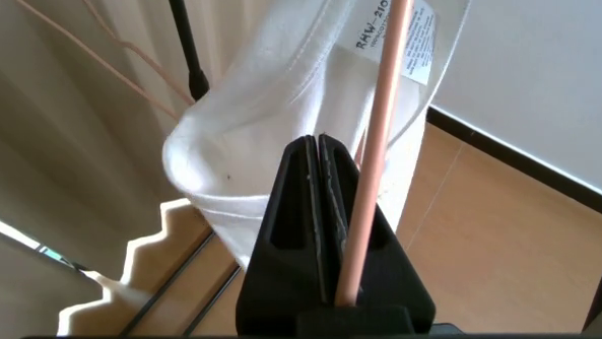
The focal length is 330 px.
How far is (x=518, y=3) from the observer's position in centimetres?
116.9

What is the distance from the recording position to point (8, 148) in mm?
668

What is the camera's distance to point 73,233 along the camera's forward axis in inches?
37.52

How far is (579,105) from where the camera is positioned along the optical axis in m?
1.271

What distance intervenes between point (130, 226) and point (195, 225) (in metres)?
0.250

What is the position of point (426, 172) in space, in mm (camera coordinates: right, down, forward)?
(578, 11, 1537)

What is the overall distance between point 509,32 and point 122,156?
142.0cm

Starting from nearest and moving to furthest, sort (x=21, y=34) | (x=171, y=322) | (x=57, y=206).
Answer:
(x=21, y=34), (x=57, y=206), (x=171, y=322)

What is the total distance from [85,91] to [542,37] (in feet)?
4.802

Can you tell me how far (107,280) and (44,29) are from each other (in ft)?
3.028

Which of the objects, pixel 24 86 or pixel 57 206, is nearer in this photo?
pixel 24 86

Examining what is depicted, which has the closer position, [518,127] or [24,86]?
[24,86]

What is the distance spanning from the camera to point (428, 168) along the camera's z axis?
5.080 ft

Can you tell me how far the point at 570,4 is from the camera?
1090mm

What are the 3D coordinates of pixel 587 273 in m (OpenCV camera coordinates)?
(1.086, 0.395, 1.286)

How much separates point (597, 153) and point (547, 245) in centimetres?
41.7

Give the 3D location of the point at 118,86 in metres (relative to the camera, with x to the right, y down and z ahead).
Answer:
(-0.453, -0.205, 0.796)

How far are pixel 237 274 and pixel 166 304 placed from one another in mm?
266

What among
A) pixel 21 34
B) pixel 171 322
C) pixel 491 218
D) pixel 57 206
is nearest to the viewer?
pixel 21 34

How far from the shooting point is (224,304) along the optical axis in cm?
117.8

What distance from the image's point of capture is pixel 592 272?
1.289 m

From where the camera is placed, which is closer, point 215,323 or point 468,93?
point 215,323

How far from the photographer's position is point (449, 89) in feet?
5.113
